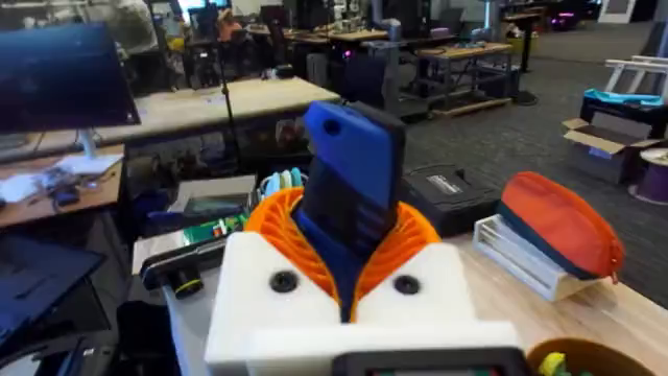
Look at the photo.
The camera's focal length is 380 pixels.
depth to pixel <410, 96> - 4.96 meters
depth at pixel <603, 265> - 0.56 meters
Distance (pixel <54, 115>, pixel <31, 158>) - 0.40 meters
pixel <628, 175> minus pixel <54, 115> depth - 1.45 meters
